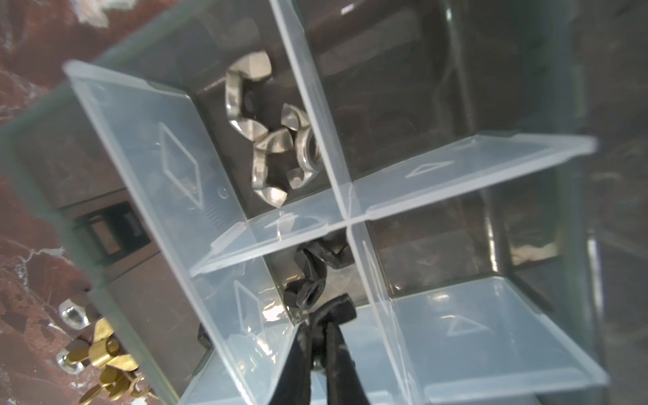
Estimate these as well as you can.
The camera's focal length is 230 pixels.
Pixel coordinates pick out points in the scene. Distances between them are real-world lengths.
The spot at (114, 120) and the spot at (169, 121) sit about 2.4 cm from each other.
As far as I can tell, the spot at (82, 286) is 18.2 cm from the camera.
The spot at (454, 100) lies at roughly 10.3 cm from the camera.
